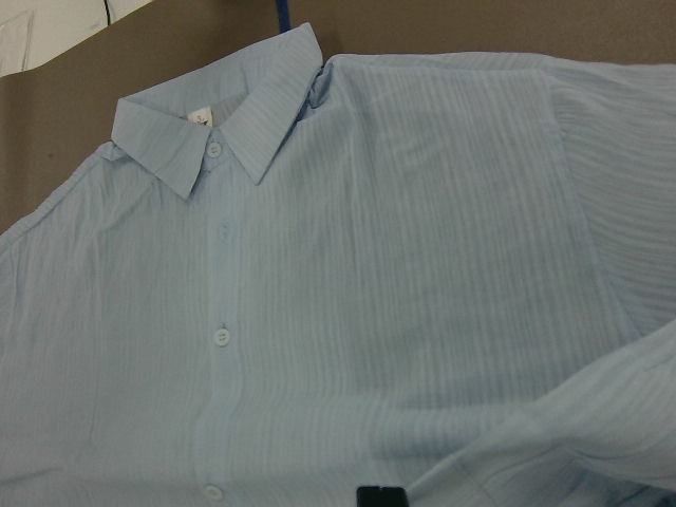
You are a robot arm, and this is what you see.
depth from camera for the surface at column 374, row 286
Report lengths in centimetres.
around 30.7cm
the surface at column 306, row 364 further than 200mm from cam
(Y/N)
Y
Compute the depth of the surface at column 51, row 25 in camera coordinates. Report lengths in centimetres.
around 71.9cm
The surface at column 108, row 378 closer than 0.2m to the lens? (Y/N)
N
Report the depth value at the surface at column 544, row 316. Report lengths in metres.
around 0.257m
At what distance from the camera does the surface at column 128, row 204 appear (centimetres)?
around 41.8cm
